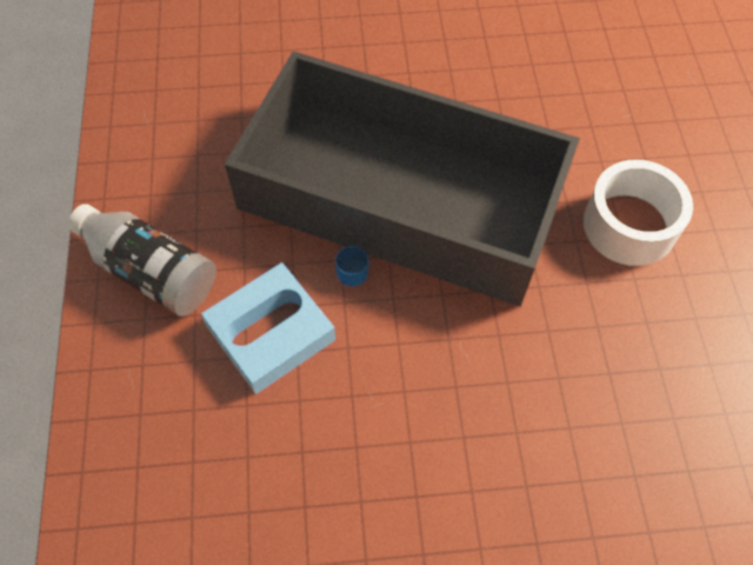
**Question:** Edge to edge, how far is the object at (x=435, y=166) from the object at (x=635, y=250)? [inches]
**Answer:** 1.2 inches

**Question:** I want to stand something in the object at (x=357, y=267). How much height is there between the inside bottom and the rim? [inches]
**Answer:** 0.8 inches

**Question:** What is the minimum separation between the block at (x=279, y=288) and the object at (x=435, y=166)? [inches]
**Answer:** 2.1 inches

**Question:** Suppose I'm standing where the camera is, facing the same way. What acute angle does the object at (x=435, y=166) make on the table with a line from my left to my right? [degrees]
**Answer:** 22°

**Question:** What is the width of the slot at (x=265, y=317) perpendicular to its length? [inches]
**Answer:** 1.1 inches

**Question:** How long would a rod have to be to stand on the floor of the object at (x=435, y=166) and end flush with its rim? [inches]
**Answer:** 2.7 inches

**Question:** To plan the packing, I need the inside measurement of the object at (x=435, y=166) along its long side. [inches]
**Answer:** 11.4 inches

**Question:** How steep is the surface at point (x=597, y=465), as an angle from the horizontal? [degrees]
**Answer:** 0°

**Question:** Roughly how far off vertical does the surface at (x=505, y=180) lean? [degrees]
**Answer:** 90°

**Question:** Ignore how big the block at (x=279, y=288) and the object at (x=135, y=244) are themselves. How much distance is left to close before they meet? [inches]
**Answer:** 0.8 inches

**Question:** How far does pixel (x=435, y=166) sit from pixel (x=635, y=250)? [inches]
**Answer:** 8.7 inches

